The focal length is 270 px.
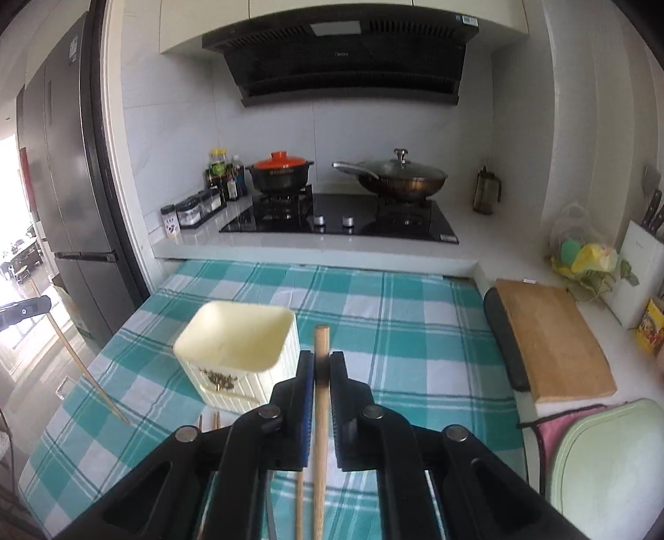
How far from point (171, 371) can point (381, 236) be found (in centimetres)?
62.9

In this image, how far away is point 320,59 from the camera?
76.7 centimetres

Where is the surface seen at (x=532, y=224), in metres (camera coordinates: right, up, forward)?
(0.627, 0.153, 0.667)

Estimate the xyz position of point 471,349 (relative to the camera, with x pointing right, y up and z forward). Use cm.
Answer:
(27.6, -15.1, 46.2)

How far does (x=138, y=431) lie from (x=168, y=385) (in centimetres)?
11.3

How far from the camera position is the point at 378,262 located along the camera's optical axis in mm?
687

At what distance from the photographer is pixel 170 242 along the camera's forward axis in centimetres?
80.4

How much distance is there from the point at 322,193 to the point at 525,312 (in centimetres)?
92.6

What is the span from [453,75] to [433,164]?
16.44 inches

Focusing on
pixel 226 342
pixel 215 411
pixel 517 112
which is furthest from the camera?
pixel 517 112

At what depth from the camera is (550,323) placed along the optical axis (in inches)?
15.32

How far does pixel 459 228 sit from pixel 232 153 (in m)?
1.051

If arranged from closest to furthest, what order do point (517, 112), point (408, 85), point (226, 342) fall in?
point (226, 342) → point (517, 112) → point (408, 85)

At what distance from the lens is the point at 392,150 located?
3.485ft

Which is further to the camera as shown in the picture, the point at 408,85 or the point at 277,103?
the point at 277,103

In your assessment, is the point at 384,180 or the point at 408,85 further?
the point at 408,85

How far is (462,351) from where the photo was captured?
45.9cm

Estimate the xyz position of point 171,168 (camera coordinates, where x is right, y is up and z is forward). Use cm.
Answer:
(-61.0, 40.2, 85.5)

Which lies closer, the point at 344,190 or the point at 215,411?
the point at 215,411

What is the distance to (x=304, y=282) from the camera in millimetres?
670

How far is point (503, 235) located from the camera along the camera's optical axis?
0.789 meters

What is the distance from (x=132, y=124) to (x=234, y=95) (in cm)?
56.6

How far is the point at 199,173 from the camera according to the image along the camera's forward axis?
1035 mm
